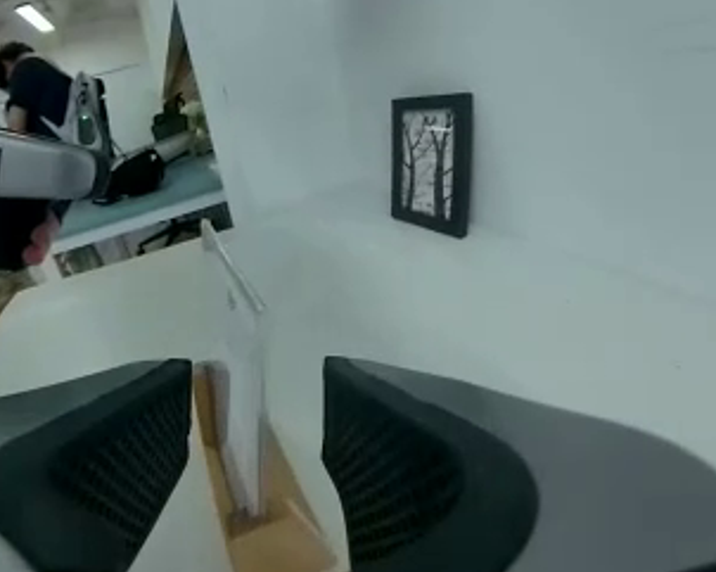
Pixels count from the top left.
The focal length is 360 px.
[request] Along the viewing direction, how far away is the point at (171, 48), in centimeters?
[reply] 160.1cm.
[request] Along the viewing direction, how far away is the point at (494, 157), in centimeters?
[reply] 35.2cm.
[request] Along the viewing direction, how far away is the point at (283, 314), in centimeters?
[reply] 33.8cm.
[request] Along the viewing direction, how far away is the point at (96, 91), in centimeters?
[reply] 102.4cm.
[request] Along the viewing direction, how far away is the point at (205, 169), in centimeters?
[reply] 110.7cm.
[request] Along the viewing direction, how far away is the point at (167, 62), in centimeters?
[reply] 201.2cm.
